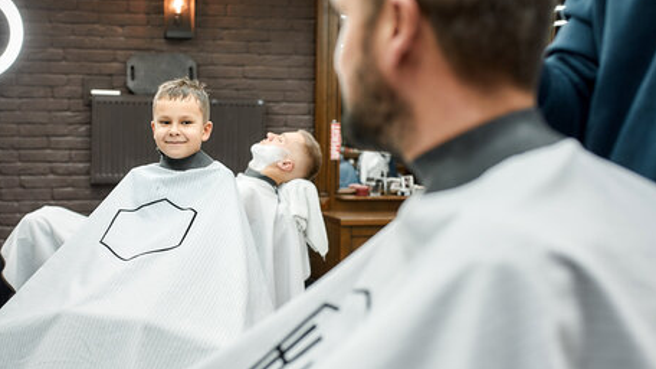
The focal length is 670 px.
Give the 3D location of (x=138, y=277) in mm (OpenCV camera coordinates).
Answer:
(-598, 293, 2125)

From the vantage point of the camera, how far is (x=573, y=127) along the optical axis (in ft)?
3.65

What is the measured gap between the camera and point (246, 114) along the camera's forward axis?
16.3ft

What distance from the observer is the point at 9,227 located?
4748 mm

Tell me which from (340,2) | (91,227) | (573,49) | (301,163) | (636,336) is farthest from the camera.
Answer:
(301,163)

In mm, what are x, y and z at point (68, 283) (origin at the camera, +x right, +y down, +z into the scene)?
(-832, 316, 2155)

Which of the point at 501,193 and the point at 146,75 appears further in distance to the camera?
the point at 146,75

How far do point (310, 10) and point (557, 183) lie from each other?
184 inches

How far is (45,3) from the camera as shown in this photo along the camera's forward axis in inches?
186

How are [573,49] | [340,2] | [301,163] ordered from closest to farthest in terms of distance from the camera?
[340,2], [573,49], [301,163]

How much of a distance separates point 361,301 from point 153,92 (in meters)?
4.34

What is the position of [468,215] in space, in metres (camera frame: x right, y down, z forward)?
(0.12, 0.03, 0.59)

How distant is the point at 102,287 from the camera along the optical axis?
82.7 inches

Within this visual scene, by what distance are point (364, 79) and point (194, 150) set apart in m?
2.03

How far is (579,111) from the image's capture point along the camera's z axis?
3.61 feet

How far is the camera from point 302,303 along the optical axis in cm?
92

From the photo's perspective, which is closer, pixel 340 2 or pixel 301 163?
pixel 340 2

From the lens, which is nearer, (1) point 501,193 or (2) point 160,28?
(1) point 501,193

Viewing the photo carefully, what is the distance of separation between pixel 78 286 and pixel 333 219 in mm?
2591

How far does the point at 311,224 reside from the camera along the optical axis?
3327 millimetres

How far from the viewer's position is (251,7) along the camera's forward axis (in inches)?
197

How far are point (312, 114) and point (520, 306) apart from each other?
4.65 meters

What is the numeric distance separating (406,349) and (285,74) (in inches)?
182
